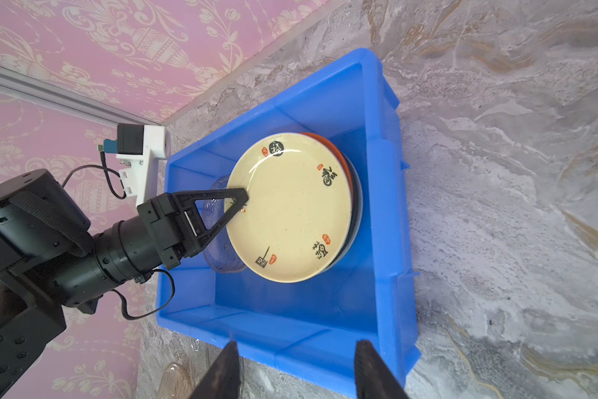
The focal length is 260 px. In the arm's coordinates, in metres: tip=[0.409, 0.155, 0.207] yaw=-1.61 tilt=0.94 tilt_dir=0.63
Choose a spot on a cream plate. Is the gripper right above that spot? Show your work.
Cream plate: at (287, 231)
Going straight down, the gripper lands at: (392, 320)
Error right in the picture ≈ -0.135 m
Error up in the picture ≈ 0.071 m
Picture right, in the arm's axes = (cos(yaw), sin(yaw)) = (cos(-1.61), sin(-1.61)) = (-0.039, -0.999)
Picture up, in the arm's axes = (-sin(yaw), cos(yaw)) = (0.999, -0.039)
Move = error right × picture right + error up × picture up = -0.135 × (-0.039, -0.999) + 0.071 × (0.999, -0.039) = (0.076, 0.132) m
New position = tip + move = (0.409, 0.155) + (0.076, 0.132) = (0.485, 0.287) m
Length of the move = √(0.076² + 0.132²) = 0.152 m
Lined up (within 0.02 m)? 0.152 ≥ 0.02, so no
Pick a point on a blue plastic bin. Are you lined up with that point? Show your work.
Blue plastic bin: at (297, 326)
Going straight down, the gripper lands at: (392, 320)
Error right in the picture ≈ -0.142 m
Error up in the picture ≈ -0.031 m
Picture right, in the arm's axes = (cos(yaw), sin(yaw)) = (cos(-1.61), sin(-1.61)) = (-0.039, -0.999)
Picture up, in the arm's axes = (-sin(yaw), cos(yaw)) = (0.999, -0.039)
Move = error right × picture right + error up × picture up = -0.142 × (-0.039, -0.999) + (-0.031) × (0.999, -0.039) = (-0.025, 0.143) m
New position = tip + move = (0.409, 0.155) + (-0.025, 0.143) = (0.384, 0.298) m
Length of the move = √((-0.025)² + 0.143²) = 0.145 m
Lined up (within 0.02 m)? 0.145 ≥ 0.02, so no
